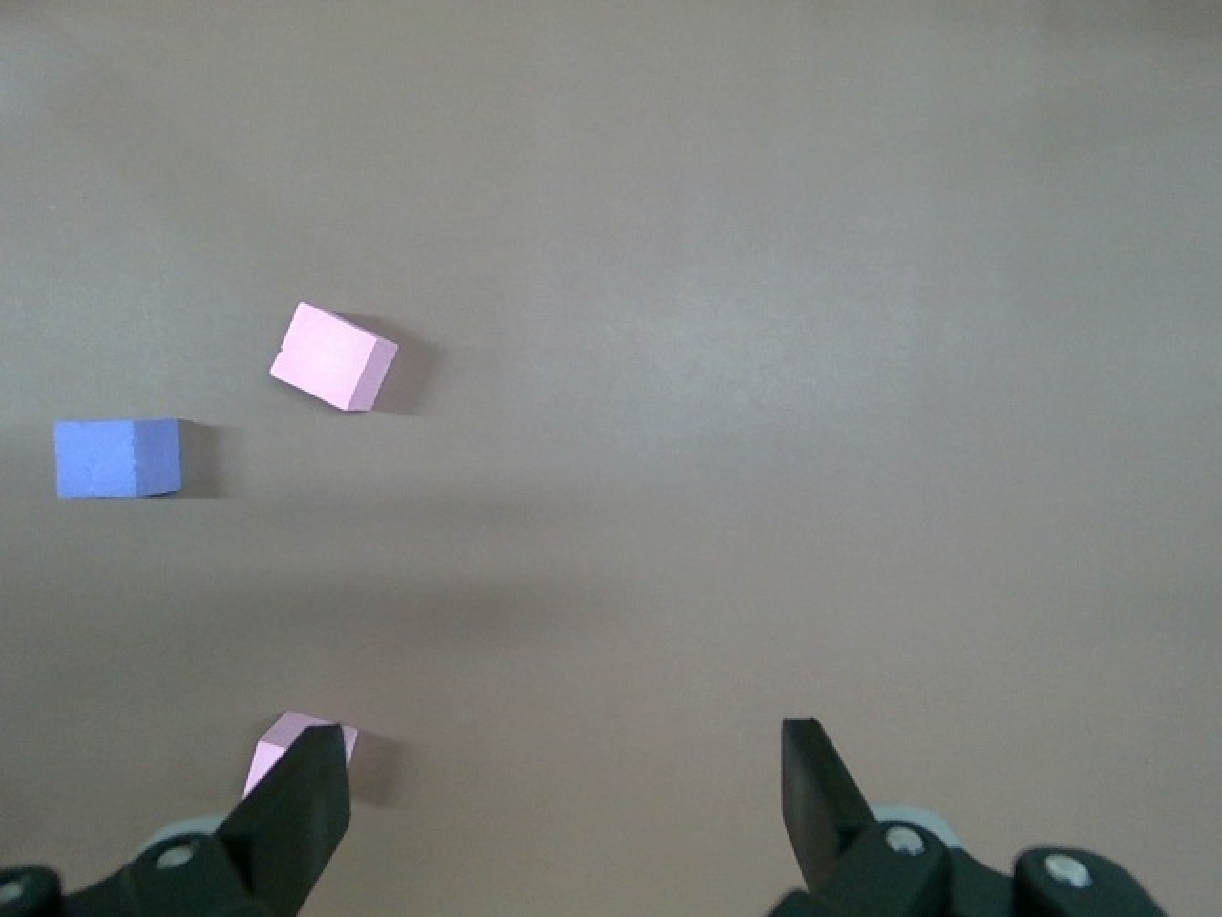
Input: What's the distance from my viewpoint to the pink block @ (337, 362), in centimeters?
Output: Approximately 54.2 cm.
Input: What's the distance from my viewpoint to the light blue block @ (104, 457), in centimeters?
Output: Approximately 54.3 cm.
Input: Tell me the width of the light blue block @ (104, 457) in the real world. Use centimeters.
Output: Something like 5.7 cm.
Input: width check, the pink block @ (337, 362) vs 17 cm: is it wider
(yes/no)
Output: No.
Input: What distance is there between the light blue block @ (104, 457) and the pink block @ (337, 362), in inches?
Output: Estimated: 7.4 in.
